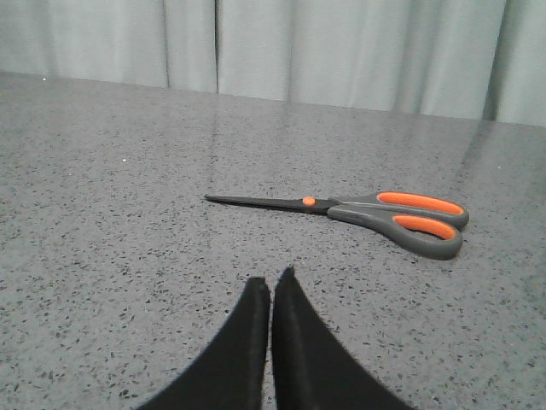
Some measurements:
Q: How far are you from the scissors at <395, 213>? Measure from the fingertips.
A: About 22.1 cm from the scissors at <395, 213>.
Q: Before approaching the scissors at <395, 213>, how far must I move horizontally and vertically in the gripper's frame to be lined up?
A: Move the gripper 9.4 cm right and 5.7 cm down.
